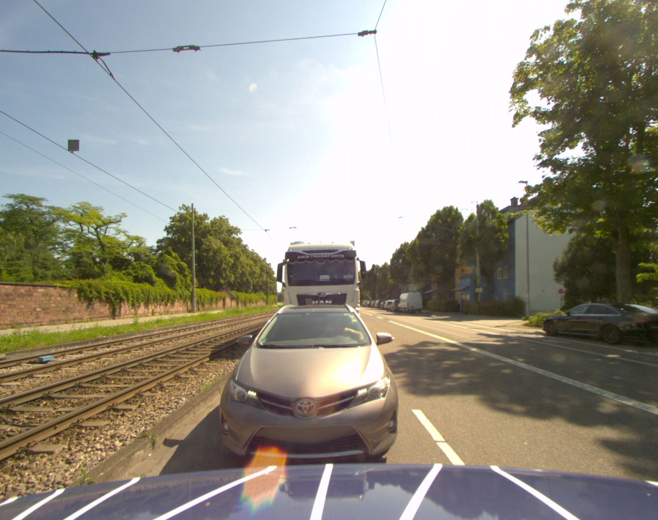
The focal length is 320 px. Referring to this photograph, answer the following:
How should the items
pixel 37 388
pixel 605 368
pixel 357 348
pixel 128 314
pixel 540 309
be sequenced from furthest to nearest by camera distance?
pixel 540 309 → pixel 128 314 → pixel 605 368 → pixel 37 388 → pixel 357 348

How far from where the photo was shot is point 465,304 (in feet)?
107

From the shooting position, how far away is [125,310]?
22245mm

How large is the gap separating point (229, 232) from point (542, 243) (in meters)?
51.4

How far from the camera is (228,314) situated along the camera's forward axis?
28387mm

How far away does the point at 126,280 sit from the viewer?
24.7 metres

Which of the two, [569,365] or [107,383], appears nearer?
[107,383]

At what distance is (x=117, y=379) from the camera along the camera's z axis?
6.80 meters

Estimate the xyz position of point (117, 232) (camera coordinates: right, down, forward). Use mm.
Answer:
(-25355, -3167, 39590)

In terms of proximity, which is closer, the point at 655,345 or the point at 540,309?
the point at 655,345

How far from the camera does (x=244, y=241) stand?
219 feet

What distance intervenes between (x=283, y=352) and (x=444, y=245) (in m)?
39.9

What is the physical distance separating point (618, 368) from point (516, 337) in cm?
646

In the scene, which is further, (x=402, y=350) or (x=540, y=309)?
(x=540, y=309)

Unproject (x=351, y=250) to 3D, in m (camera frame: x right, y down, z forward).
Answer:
(0.90, -0.33, 12.77)

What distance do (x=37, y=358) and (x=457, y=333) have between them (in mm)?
15752

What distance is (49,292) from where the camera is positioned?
16.5 metres

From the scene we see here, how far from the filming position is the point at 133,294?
23.0 meters

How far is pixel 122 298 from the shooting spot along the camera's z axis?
21666 mm

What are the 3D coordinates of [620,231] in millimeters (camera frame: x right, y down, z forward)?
(13116, -1209, 14724)

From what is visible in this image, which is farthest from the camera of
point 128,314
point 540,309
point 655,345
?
point 540,309

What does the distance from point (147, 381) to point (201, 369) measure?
3.93 ft

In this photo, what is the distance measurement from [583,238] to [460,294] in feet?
91.5
